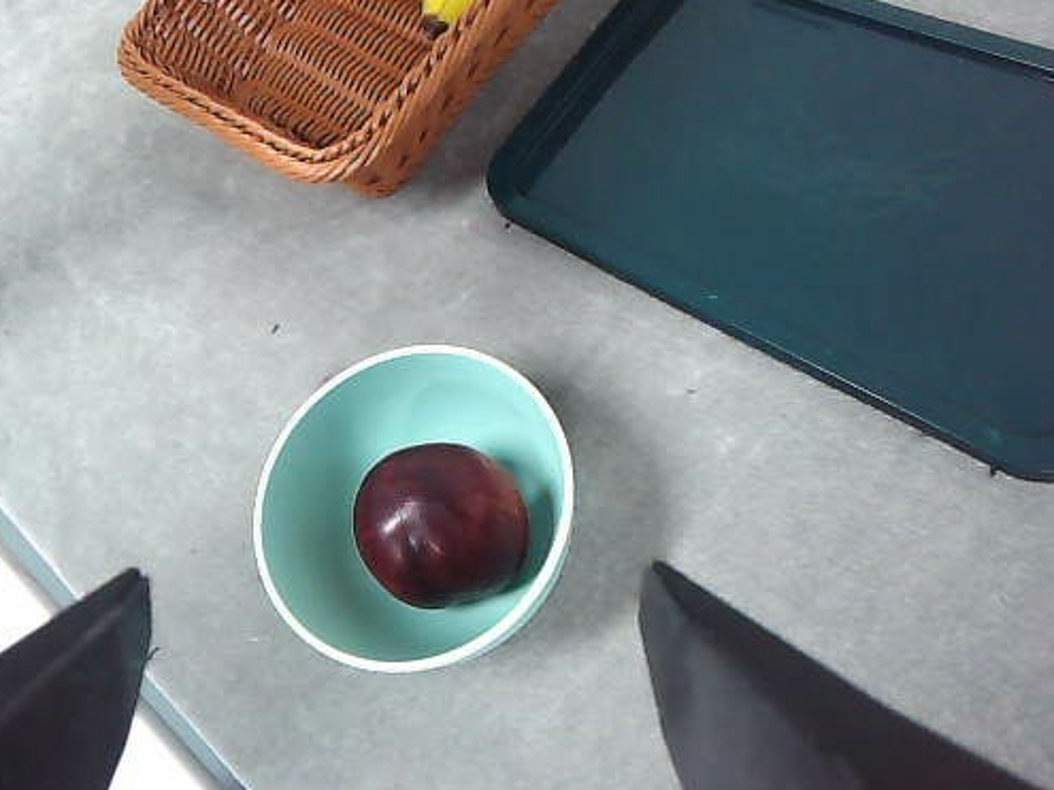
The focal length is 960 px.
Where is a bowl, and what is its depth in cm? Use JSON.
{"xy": [311, 499], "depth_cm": 37.5}
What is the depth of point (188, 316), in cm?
49.2
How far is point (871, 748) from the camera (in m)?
0.078
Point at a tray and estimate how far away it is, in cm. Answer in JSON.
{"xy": [805, 179], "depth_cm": 39.5}
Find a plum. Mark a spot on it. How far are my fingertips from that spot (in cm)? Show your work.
Where the fingertips would meet: pixel (401, 598), depth ≈ 12.3 cm
Plum: pixel (441, 524), depth ≈ 32.6 cm
Forward = object depth - fingertip depth = 32.6 - 12.3 = 20.3 cm
Right of the fingertips ≈ 1.5 cm
Down from the fingertips ≈ 2.4 cm
Distance = sqrt(forward^2 + right^2 + down^2) = sqrt(20.3^2 + 1.5^2 + 2.4^2) = 20.5 cm
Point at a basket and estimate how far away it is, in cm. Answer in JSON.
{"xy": [335, 41], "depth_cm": 53.1}
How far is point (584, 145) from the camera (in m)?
0.445
